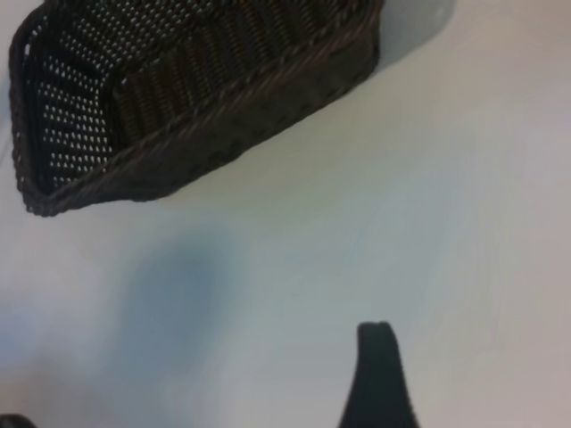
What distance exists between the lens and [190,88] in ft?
1.596

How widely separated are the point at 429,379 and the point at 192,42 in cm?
41.2

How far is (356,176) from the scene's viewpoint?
0.382m

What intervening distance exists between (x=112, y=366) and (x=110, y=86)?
1.008ft

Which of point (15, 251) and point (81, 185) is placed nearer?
point (81, 185)

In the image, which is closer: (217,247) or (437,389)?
(437,389)

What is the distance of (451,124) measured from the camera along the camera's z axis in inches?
14.22

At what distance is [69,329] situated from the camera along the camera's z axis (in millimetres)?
461

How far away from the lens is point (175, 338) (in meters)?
0.403

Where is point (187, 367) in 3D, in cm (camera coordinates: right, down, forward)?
(-8.4, 13.8, 38.6)

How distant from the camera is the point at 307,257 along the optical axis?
37.5 centimetres

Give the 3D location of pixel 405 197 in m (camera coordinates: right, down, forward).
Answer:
(0.091, -0.005, 0.356)

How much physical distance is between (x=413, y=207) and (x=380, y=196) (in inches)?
1.11

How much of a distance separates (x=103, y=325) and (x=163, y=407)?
0.362 ft

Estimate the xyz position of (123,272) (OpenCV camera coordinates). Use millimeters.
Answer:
(-164, 68, 458)

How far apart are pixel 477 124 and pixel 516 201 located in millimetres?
68

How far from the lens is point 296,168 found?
16.20 inches

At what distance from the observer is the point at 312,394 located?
1.090 feet

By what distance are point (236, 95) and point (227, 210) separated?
0.124 metres

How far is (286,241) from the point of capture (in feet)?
1.275
